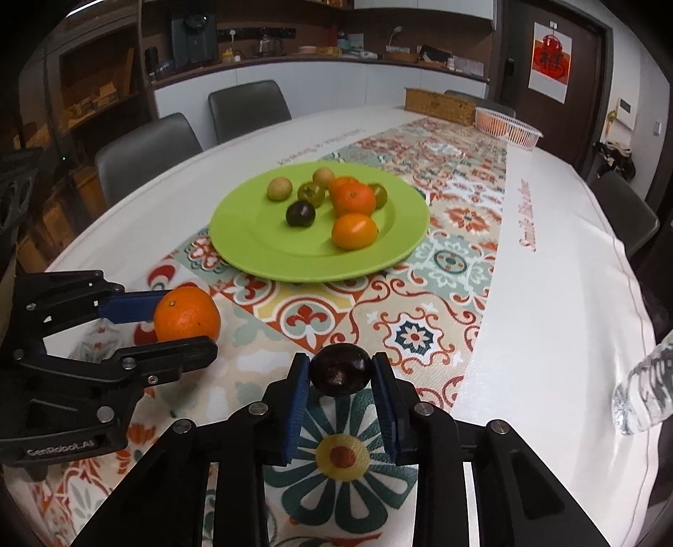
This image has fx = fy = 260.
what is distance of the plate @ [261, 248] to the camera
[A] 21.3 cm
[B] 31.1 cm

A

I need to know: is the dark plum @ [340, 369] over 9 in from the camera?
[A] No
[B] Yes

A

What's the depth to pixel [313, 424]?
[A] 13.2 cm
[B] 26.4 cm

A

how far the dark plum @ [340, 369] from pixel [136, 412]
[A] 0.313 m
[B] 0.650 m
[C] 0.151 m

C

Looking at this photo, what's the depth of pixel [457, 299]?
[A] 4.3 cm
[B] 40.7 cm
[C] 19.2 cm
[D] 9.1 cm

C

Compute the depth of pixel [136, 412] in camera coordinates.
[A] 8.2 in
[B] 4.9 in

B

